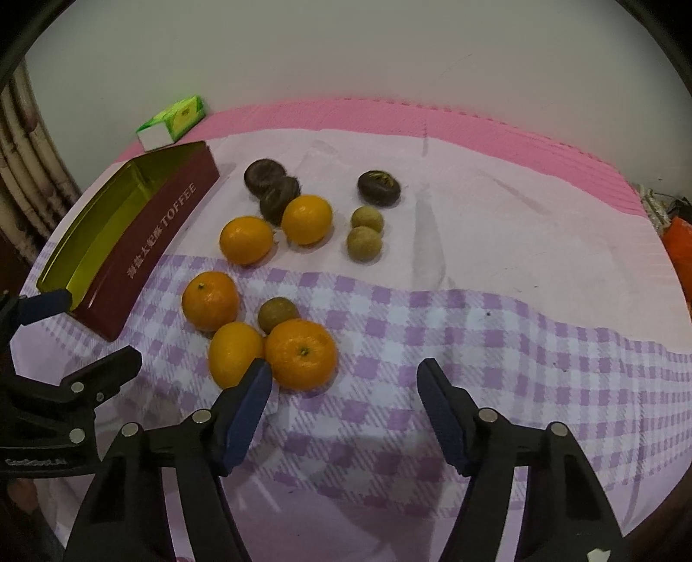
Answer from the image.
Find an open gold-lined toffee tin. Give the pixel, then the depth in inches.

152,241, 7.8 inches

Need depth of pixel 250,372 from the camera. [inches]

It's 3.9 inches away.

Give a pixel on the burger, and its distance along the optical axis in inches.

I don't see the burger anywhere in the frame.

